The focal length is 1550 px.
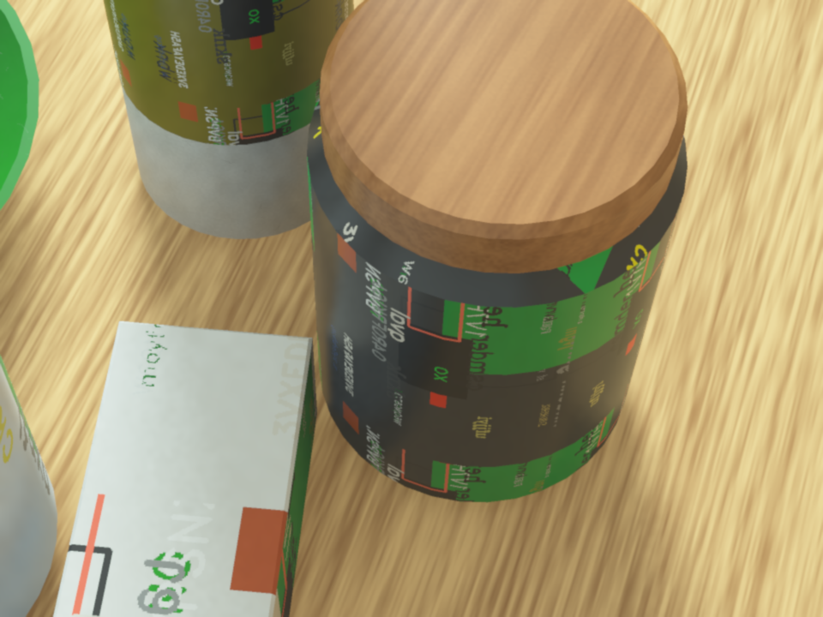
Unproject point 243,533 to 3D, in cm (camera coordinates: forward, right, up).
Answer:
(32.5, -3.5, -4.7)

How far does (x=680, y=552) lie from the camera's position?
1.199 ft

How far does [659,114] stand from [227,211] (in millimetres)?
144

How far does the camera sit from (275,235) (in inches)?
16.21

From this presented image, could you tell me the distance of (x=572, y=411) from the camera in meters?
0.337

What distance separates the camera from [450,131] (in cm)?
28.9

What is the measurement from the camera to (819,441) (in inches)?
15.04

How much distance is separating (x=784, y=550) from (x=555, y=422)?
0.236 feet

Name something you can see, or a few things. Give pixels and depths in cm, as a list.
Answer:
- jar (489,232): 27.8 cm

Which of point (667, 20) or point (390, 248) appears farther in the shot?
point (667, 20)

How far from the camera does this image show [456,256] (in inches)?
11.23

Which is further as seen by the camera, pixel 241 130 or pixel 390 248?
pixel 241 130

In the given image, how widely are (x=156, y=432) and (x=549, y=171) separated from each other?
11.0 centimetres

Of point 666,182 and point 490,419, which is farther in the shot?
point 490,419

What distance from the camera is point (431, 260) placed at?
29.2 cm

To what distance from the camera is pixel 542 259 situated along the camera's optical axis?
0.935ft

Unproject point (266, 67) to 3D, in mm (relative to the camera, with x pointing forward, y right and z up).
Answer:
(356, -33, 56)
